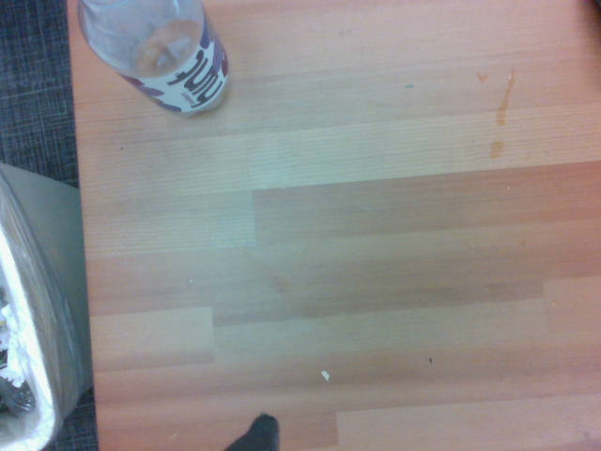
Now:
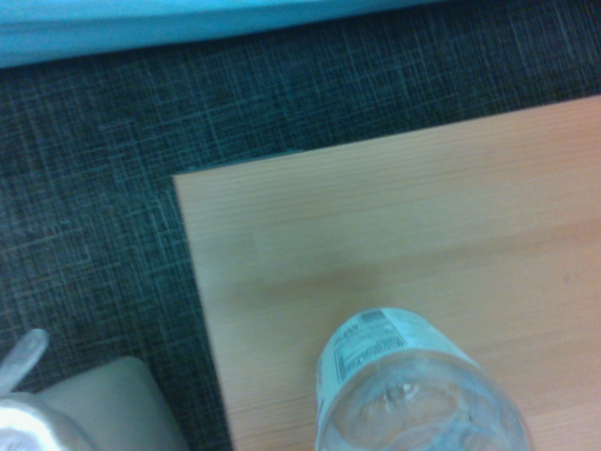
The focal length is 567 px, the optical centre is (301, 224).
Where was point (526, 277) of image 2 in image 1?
[296, 58]
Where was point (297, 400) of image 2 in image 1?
[115, 130]
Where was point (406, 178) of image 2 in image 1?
out of view
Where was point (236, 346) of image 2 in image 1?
[75, 85]
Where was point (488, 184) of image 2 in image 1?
out of view
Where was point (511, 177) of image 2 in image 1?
out of view
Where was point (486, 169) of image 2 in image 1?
out of view
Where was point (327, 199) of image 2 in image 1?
out of view
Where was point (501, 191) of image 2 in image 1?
out of view
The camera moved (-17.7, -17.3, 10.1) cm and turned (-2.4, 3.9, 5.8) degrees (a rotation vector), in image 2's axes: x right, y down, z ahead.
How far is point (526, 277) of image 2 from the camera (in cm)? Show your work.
Match in image 1: (296, 58)
Lens distortion: small
Without the rotation = (296, 58) rotated by (2.4, -3.9, -5.8) degrees = (239, 35)
Shift in x = 239 - 526 = -287 px
Pixels from centre = 239 - 301 = -62 px
Depth = (focal length × move right - pixels from centre × move ahead) / shift = (567 × (-17.7) - (-62) × 10.1) / (-287) = (-10035.9 - (-626.2)) / (-287) = -9409.7 / (-287) = 32.8 cm
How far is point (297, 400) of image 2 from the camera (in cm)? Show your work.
Match in image 1: (115, 130)
Lens distortion: small
Without the rotation = (115, 130) rotated by (2.4, -3.9, -5.8) degrees = (60, 125)
Shift in y = 125 - 400 = -275 px
Pixels from centre = 125 - 224 = -99 px
Depth = (focal length × move down - pixels from centre × move ahead) / shift = (567 × (-17.3) - (-99) × 10.1) / (-275) = (-9809.1 - (-999.9)) / (-275) = -8809.2 / (-275) = 32.0 cm
